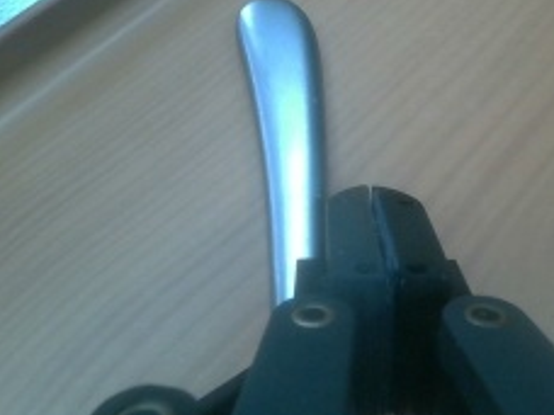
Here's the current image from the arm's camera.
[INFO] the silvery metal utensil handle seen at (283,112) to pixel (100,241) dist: 5 centimetres
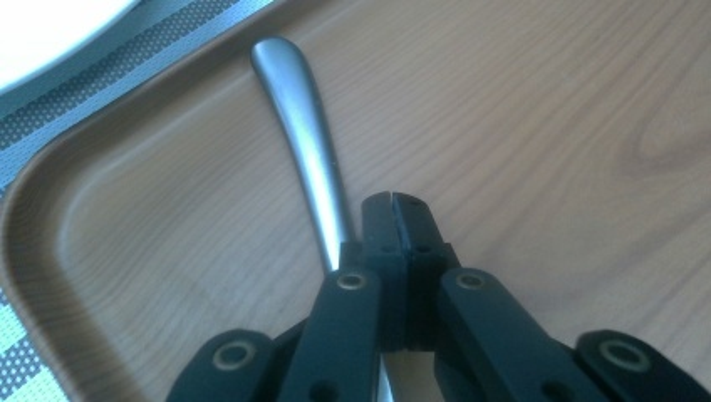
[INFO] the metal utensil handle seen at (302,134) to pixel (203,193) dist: 4 centimetres
